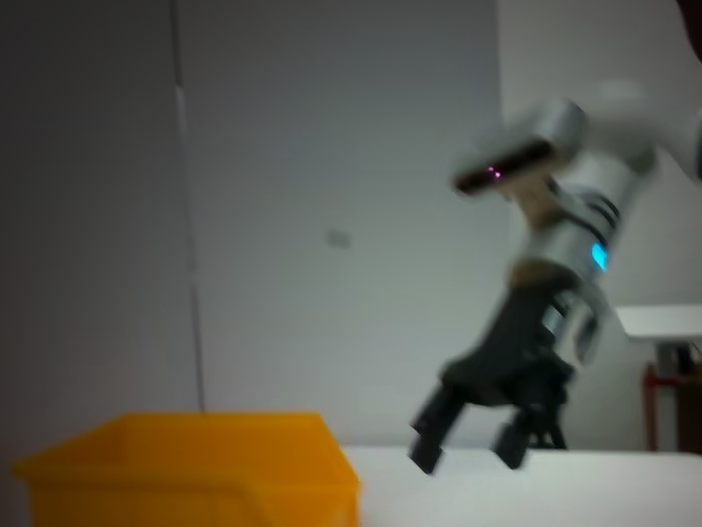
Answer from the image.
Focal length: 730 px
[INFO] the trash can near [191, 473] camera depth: 484mm
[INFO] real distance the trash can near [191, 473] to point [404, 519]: 266mm
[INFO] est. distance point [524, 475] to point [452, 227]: 292mm
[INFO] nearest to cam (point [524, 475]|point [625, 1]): point [524, 475]
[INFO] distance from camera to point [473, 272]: 874mm
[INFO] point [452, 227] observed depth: 877mm
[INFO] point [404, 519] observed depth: 677mm
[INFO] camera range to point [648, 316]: 2263mm
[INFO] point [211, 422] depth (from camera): 623mm
